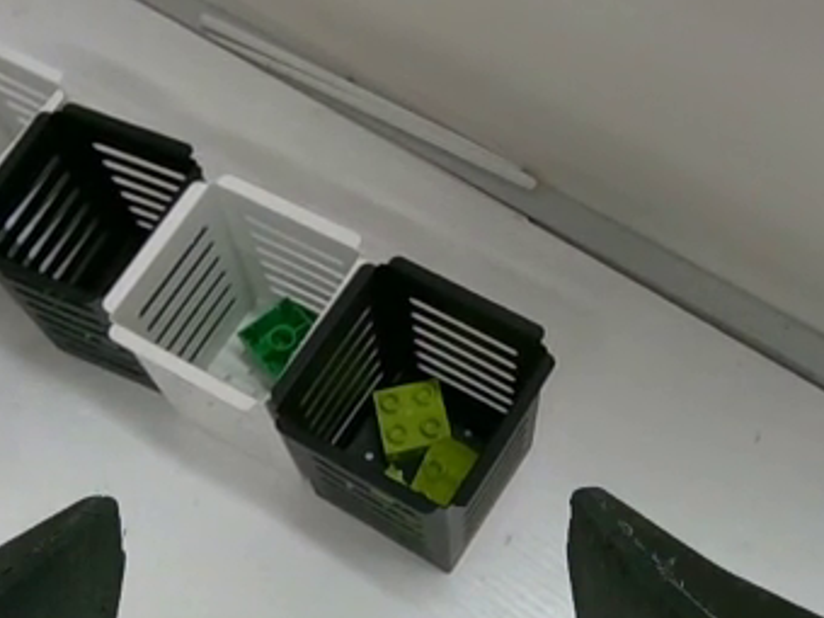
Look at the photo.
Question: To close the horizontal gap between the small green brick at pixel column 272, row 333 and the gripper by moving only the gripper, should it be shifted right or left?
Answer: Left

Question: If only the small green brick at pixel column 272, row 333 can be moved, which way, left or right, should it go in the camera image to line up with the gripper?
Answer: Right

